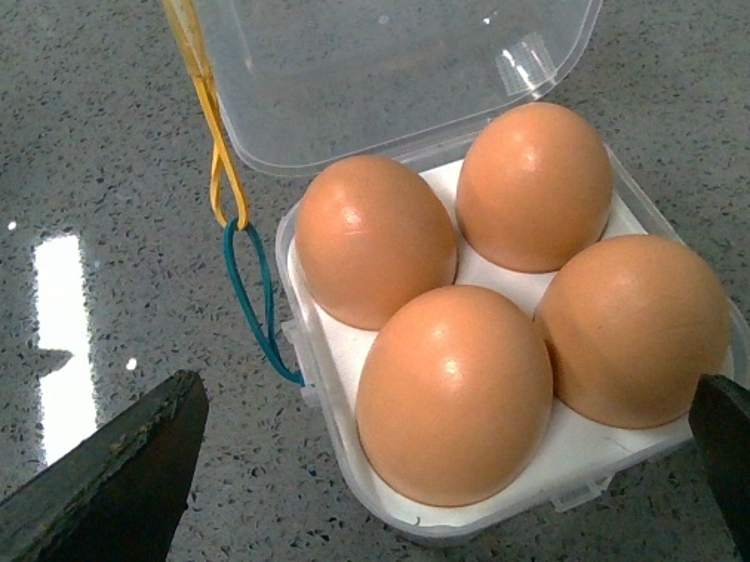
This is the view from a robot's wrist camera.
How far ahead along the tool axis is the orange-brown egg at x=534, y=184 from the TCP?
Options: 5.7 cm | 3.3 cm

5.7 cm

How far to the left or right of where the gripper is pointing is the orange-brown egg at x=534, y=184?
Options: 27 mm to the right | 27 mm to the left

27 mm to the right

